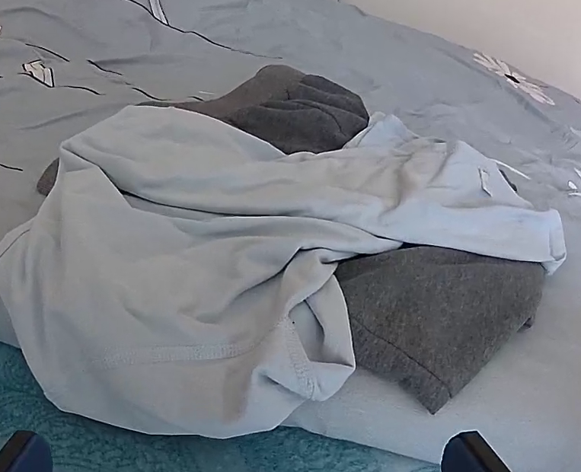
Q1. Would you say the point at (520, 332) lies more than 48 centimetres from where the camera is?
[A] No [B] Yes
A1. [A] No

Q2. What distance is the point at (173, 368) from the camera at?
[A] 21 centimetres [B] 44 centimetres
A2. [A] 21 centimetres

Q3. distance from the point at (520, 332) to the point at (48, 140)?
[A] 41 centimetres [B] 17 centimetres [C] 64 centimetres [D] 26 centimetres
A3. [A] 41 centimetres

Q4. What's the camera's distance to the point at (537, 366)?
[A] 27 centimetres [B] 15 centimetres
A4. [A] 27 centimetres

Q5. Please report the distance between the lens and the point at (212, 374).
[A] 5 centimetres [B] 10 centimetres [C] 21 centimetres
A5. [C] 21 centimetres

Q6. Tell me the distance from the viewpoint to the point at (318, 138).
[A] 21 centimetres [B] 41 centimetres
A6. [B] 41 centimetres

Q7. Which is the more distant of the point at (85, 349) and the point at (48, 140)?
[A] the point at (48, 140) [B] the point at (85, 349)
A7. [A] the point at (48, 140)

Q8. Measure the straight-line distance from the point at (85, 349) to the point at (537, 366).
[A] 28 centimetres [B] 10 centimetres [C] 16 centimetres
A8. [A] 28 centimetres

